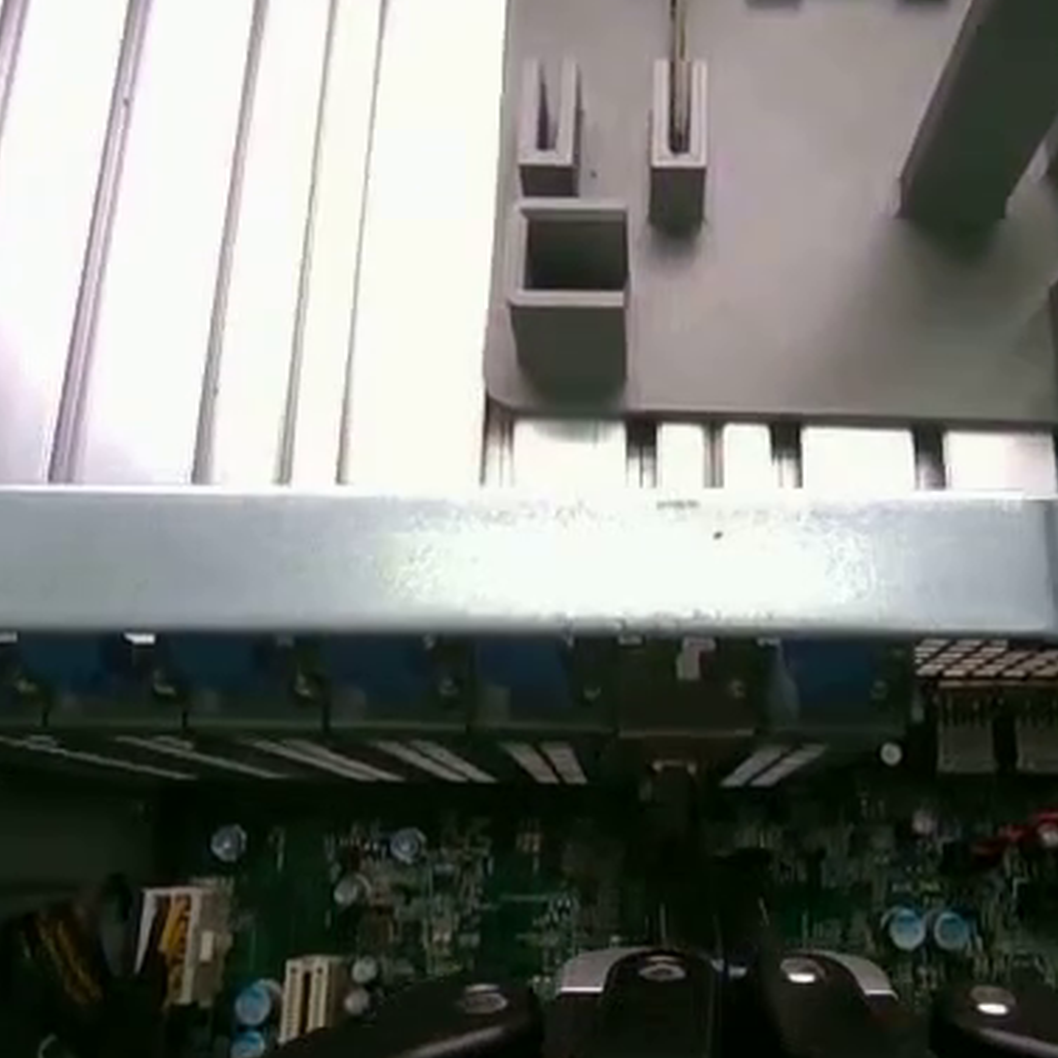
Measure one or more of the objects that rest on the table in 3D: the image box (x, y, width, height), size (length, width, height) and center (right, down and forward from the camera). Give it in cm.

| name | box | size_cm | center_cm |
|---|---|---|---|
| gray plastic tool holder | [505, 199, 126, 200] | [3.8, 3.0, 4.0] | [1.1, -6.0, 29.7] |
| gray plastic tool holder | [648, 59, 62, 177] | [4.0, 1.6, 2.9] | [4.2, -10.8, 31.6] |

